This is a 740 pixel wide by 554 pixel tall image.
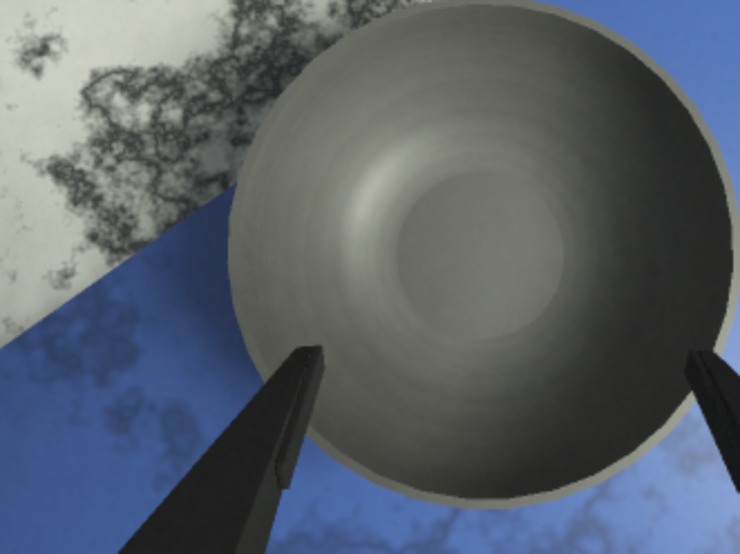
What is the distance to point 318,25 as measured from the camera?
0.853 ft

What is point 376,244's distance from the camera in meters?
0.247

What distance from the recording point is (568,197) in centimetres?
23.9

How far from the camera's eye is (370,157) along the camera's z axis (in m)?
0.240

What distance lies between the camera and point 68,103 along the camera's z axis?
0.270m

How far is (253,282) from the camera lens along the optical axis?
0.697 ft

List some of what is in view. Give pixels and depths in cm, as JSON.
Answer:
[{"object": "bowl", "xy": [486, 249], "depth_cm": 24.3}]

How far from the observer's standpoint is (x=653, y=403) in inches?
7.86
